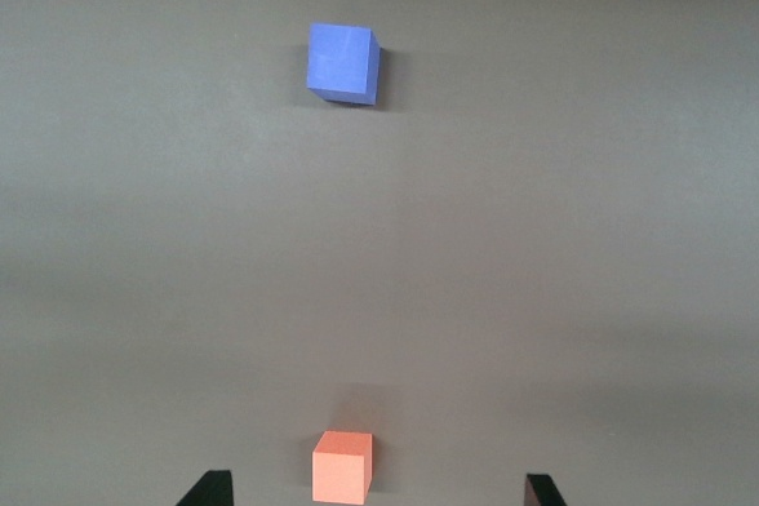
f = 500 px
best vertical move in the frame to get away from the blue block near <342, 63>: down
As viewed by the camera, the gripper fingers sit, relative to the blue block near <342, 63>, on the right.
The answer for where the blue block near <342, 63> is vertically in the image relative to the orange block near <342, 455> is up.
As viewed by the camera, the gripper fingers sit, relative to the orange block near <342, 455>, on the right.
